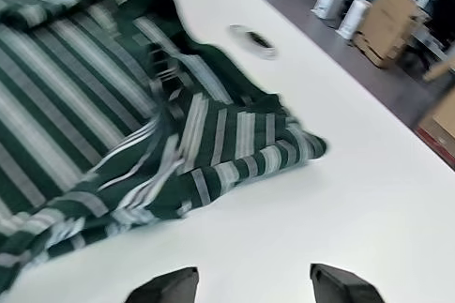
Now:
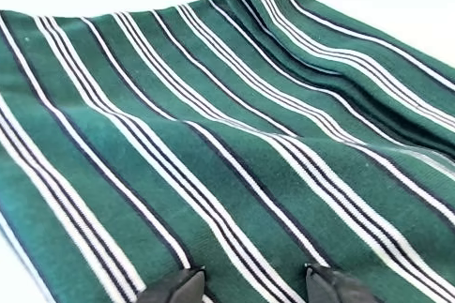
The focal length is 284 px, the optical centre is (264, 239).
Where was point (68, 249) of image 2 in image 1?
out of view
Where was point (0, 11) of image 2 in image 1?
out of view
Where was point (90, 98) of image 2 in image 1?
out of view
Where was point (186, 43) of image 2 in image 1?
out of view
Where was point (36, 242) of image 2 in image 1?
out of view
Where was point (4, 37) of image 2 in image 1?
out of view
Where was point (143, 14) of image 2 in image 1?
out of view
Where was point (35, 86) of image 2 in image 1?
out of view
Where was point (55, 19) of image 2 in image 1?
out of view
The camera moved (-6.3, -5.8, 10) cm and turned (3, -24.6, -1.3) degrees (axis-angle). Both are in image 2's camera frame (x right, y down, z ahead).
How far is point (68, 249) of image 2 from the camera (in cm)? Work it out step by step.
Same point in image 1: out of view, so can't triangulate
Estimated depth ≈ 9.6 cm
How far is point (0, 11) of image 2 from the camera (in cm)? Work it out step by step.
Same point in image 1: out of view, so can't triangulate
Estimated depth ≈ 15.5 cm
